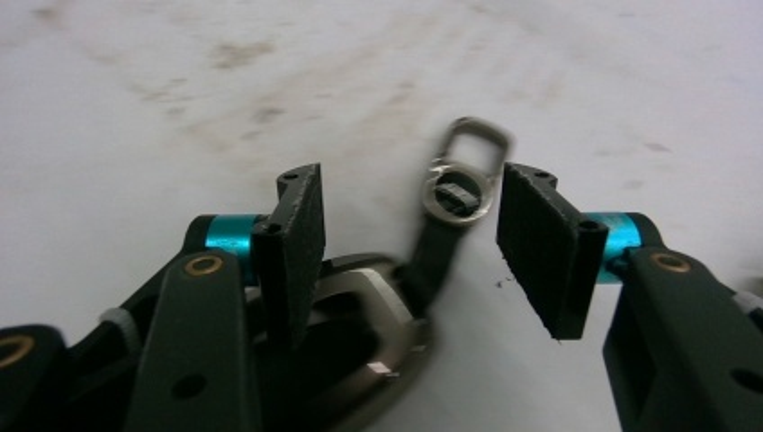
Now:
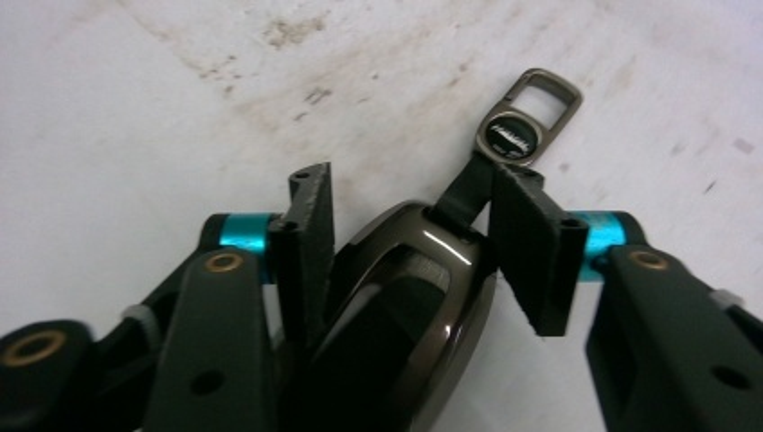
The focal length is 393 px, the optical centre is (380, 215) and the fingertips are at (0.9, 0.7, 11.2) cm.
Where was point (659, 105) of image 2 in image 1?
[585, 113]
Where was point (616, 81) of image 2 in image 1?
[546, 94]
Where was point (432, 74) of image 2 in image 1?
[378, 91]
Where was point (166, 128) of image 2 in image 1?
[110, 151]
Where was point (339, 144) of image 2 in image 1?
[292, 161]
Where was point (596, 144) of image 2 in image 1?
[534, 151]
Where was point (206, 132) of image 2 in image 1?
[154, 154]
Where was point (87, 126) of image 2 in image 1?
[21, 151]
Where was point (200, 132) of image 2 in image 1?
[148, 154]
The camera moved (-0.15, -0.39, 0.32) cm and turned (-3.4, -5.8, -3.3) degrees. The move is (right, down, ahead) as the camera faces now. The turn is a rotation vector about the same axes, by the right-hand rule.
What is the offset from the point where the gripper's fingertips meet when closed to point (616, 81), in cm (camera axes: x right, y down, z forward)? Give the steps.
Same point in image 1: (546, 94)
Lens distortion: small
Corrected for the turn = (546, 94) rotated by (3.4, 5.8, 3.3) degrees = (607, 73)
Parallax in x = 607 - 616 = -9 px, too small to triangulate
Depth: about 13.6 cm
Right of the camera = (x - centre x) * depth / focal length = (616 - 380) * 13.6 / 393 = 8.2 cm
Down from the camera = (y - centre y) * depth / focal length = (81 - 215) * 13.6 / 393 = -4.6 cm
From the fingertips = (right, down, depth) - fingertips = (8.2, -4.6, 13.6) - (0.9, 0.7, 11.2) = (7.3, -5.3, 2.4) cm
Between the fingers? no
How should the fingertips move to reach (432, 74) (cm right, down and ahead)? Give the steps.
Same point in image 1: (378, 91)
Lens distortion: small
Corrected for the turn = (378, 91) rotated by (3.4, 5.8, 3.3) degrees = (426, 65)
Parallax in y = 65 - 74 = -9 px, too small to triangulate
Depth: about 13.7 cm
Right of the camera = (x - centre x) * depth / focal length = (432 - 380) * 13.7 / 393 = 1.8 cm
Down from the camera = (y - centre y) * depth / focal length = (74 - 215) * 13.7 / 393 = -4.9 cm
From the fingertips = (right, down, depth) - fingertips = (1.8, -4.9, 13.7) - (0.9, 0.7, 11.2) = (0.9, -5.6, 2.5) cm
Between the fingers? no
